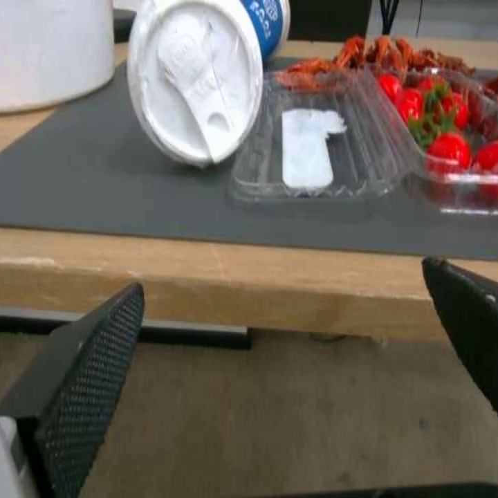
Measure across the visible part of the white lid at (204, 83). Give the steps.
Real span ≈ 8.3 cm
Endpoints: (128, 83), (262, 83)
Span in the image = 262 − 128 = 134 px
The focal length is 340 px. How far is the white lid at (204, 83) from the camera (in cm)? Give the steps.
Distance = focal length × real span / span in the image = 340 × 8.3 / 134 = 21.1 cm
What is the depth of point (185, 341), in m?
1.104
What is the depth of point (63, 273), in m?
0.169
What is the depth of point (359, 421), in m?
0.947
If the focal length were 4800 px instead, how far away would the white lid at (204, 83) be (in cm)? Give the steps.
Distance = focal length × real span / span in the image = 4800 × 8.3 / 134 = 297.3 cm
